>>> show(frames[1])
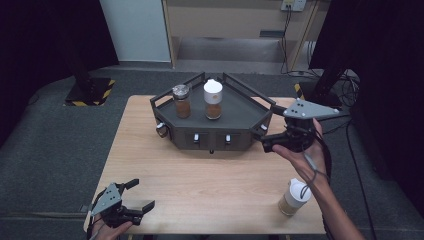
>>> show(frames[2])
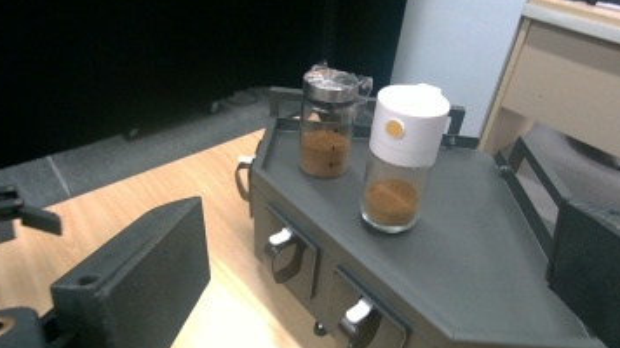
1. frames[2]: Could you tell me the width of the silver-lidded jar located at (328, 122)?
0.058 metres
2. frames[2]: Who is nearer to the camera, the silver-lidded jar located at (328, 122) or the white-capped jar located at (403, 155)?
The white-capped jar
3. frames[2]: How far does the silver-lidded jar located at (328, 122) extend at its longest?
0.121 metres
